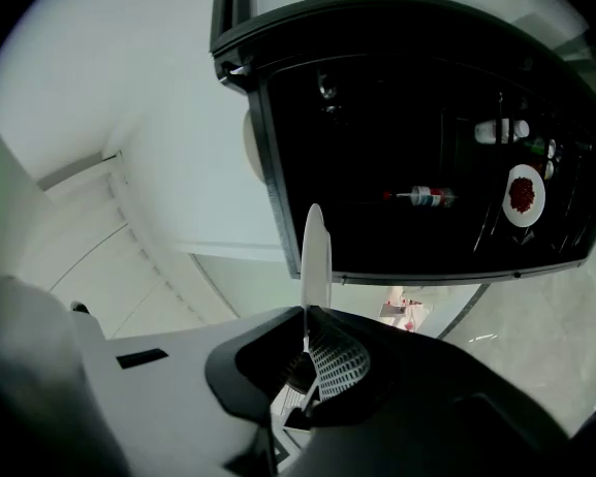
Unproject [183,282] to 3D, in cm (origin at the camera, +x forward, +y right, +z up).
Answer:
(154.8, -130.0, -50.6)

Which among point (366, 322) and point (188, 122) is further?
point (188, 122)

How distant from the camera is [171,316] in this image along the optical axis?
157.5cm

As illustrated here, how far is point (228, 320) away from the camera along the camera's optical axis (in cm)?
210.3

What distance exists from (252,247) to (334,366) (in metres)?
0.829

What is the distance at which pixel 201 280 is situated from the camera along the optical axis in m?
1.686

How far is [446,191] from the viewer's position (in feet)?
1.088

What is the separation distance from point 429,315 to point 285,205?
1173 millimetres

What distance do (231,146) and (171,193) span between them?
23.52 inches

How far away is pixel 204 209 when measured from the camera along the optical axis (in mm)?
810

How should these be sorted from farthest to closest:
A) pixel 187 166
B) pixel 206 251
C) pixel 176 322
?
pixel 176 322 → pixel 206 251 → pixel 187 166

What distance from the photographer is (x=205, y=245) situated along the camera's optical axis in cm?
100.5

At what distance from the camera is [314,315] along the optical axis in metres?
0.099

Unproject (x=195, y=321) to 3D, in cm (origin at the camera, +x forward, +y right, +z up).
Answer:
(183.1, -141.0, -114.8)

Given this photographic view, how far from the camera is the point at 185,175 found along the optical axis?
2.316 ft

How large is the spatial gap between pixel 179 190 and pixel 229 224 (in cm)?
39.1

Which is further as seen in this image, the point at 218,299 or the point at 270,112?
the point at 218,299
